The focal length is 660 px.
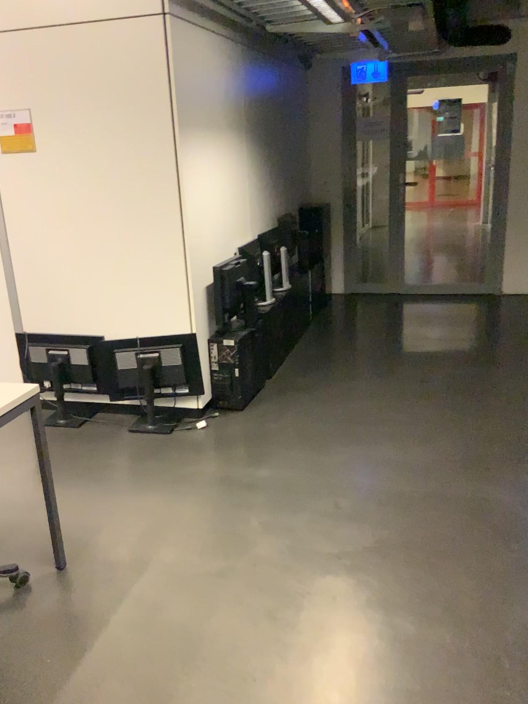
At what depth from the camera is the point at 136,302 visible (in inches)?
144

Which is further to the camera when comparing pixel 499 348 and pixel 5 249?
pixel 499 348

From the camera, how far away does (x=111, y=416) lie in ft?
12.7

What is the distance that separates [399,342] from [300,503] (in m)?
2.32

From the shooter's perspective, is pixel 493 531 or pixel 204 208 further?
pixel 204 208

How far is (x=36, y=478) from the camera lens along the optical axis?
3143mm

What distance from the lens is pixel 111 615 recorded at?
2.20 metres

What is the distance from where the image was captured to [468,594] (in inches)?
87.6

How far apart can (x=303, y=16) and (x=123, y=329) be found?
6.72 feet

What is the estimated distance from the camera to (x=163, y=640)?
81.9 inches

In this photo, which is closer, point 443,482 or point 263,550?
point 263,550

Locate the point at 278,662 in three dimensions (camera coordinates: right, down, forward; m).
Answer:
(0.04, 0.92, 1.97)

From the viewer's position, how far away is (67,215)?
11.8 ft

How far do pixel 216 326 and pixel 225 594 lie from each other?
1820 millimetres

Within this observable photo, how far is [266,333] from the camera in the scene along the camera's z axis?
4507mm

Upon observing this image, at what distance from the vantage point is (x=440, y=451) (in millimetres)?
3231

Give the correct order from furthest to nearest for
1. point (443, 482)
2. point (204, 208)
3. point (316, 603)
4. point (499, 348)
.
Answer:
point (499, 348)
point (204, 208)
point (443, 482)
point (316, 603)

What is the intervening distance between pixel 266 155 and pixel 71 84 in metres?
1.74

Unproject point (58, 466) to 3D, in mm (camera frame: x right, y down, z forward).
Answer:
(-1014, 565, 3262)

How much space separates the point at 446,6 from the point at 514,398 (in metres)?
2.30

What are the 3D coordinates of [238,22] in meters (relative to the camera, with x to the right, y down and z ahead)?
(-0.15, -1.92, 3.85)

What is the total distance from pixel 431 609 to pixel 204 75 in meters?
2.85

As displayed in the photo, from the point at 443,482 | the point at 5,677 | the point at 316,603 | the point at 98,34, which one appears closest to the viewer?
the point at 5,677
